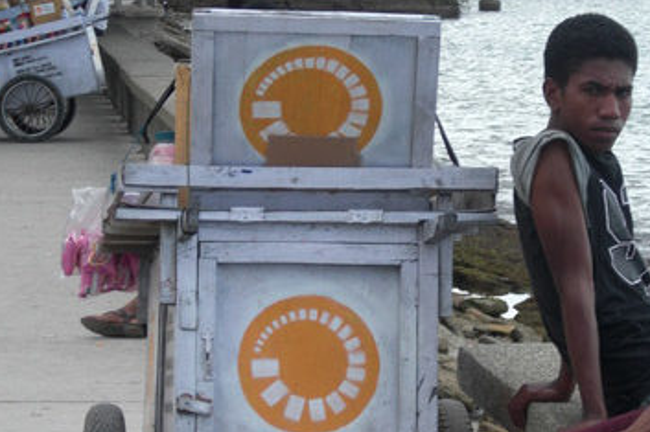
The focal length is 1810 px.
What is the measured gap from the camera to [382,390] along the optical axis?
4213 millimetres

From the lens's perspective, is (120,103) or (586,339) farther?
(120,103)

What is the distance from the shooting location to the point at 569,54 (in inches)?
174

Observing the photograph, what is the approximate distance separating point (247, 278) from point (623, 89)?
106cm

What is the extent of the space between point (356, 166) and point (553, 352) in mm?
1408

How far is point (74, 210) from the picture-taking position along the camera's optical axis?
16.9 feet

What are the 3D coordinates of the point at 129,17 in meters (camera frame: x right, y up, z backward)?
(-3.20, 3.27, -29.87)

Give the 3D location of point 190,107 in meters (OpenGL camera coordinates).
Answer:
(-0.31, 0.25, -4.21)

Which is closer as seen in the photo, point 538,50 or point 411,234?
point 411,234

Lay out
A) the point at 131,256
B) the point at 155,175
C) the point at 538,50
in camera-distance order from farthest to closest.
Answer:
the point at 538,50
the point at 131,256
the point at 155,175

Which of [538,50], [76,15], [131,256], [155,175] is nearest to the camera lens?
[155,175]

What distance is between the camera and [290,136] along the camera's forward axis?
4.23m

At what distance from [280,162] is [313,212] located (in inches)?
5.9

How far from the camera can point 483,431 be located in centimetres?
827

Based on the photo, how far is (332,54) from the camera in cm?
420

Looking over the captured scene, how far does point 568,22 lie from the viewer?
449 centimetres

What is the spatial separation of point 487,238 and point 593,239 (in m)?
15.0

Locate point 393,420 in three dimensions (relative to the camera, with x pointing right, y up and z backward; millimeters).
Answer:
(159, -478, -4219)

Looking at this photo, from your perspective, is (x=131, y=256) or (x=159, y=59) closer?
(x=131, y=256)

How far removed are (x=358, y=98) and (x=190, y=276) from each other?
0.57 m

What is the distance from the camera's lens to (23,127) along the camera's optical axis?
18.9m

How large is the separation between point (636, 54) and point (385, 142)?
2.20 ft

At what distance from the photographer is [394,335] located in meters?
4.20
